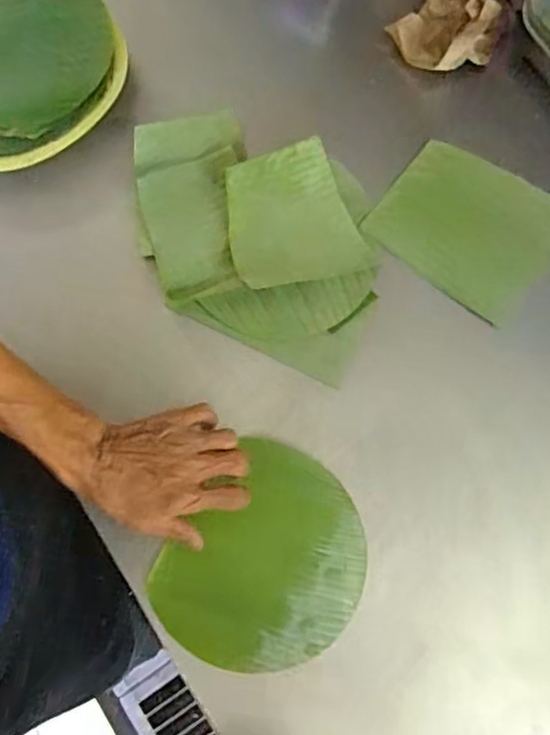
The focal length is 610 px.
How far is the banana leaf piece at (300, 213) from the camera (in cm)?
59.8
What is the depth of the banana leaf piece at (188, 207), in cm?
61.4
